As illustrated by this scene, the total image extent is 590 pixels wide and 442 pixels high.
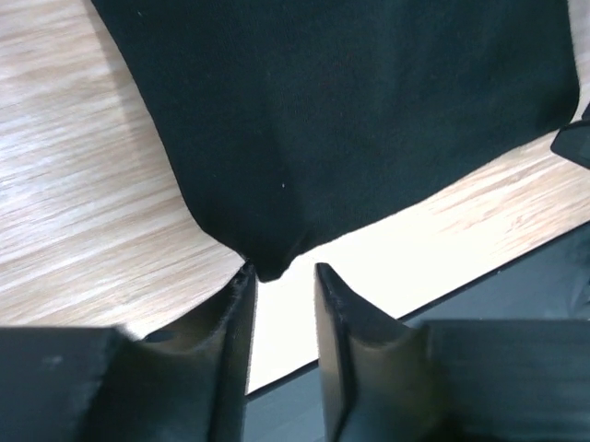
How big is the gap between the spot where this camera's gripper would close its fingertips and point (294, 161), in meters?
0.044

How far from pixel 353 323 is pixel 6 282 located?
0.137 meters

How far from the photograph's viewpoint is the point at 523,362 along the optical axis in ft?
0.105

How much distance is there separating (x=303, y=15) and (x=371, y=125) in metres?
0.054

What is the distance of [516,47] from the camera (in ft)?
0.565

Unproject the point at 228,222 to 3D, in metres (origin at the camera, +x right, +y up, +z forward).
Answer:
(-0.029, 0.000, 0.155)

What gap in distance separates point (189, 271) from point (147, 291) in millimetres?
20

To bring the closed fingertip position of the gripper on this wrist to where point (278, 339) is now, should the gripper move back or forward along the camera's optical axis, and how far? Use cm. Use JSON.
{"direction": "forward", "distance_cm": 5.2}

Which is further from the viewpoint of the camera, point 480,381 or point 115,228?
point 115,228

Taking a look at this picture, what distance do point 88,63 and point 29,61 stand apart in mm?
17

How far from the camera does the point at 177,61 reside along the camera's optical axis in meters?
0.123

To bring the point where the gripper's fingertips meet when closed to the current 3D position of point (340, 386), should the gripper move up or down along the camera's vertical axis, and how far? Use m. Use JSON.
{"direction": "down", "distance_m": 0.018}

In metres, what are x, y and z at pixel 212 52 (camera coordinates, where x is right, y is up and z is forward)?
(-0.029, 0.059, 0.125)

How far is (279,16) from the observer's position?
0.126m

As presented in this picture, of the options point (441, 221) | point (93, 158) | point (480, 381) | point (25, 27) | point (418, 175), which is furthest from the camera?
point (441, 221)

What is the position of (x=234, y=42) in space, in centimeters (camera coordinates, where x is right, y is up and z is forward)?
(-2.1, 6.3, 12.6)

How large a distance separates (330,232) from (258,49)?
86mm

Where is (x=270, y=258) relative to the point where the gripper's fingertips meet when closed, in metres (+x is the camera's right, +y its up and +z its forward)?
(-0.008, 0.002, 0.017)

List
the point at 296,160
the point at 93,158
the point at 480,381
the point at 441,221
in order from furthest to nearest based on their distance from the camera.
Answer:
the point at 441,221
the point at 296,160
the point at 93,158
the point at 480,381

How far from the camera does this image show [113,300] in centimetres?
15.7

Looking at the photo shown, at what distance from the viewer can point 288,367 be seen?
0.700 feet

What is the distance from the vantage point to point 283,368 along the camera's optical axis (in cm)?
21.3

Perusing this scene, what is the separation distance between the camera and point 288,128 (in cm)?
14.6

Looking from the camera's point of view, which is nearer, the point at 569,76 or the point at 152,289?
the point at 152,289

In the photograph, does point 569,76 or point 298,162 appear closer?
point 298,162

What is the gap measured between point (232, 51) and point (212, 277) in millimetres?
98

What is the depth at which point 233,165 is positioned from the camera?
0.479 ft
